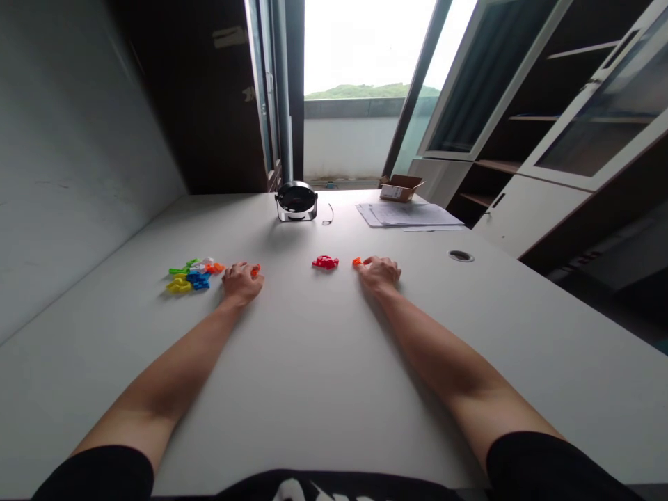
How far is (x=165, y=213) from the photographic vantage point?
2.680ft

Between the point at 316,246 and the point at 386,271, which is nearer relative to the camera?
the point at 386,271

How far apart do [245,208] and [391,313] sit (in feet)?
2.609

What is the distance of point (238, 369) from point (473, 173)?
4.037m

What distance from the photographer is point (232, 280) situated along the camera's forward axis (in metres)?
0.466

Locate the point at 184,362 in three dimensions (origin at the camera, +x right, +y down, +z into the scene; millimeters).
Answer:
(-225, 226, 294)

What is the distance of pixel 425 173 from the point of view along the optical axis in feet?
6.604

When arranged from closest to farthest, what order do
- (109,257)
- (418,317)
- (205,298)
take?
(418,317), (205,298), (109,257)

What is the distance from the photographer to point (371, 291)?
50.9 cm

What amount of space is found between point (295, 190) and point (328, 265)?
1.278 ft

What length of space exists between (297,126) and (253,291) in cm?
192.0

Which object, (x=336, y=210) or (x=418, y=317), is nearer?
(x=418, y=317)

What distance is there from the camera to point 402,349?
0.406 m

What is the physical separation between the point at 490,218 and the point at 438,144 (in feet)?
2.858

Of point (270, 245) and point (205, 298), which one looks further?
point (270, 245)

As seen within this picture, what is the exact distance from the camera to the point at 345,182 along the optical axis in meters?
3.140

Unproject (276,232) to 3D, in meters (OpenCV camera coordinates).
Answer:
(-0.209, -0.086, 0.759)

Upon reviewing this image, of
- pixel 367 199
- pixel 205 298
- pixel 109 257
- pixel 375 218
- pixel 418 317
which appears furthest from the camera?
pixel 367 199

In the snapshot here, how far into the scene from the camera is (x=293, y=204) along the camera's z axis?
75.6 centimetres

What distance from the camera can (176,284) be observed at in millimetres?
474

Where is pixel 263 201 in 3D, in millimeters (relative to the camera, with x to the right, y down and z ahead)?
(-335, -313, 992)

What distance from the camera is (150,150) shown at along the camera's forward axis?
75.3cm

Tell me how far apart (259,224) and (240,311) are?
495 millimetres
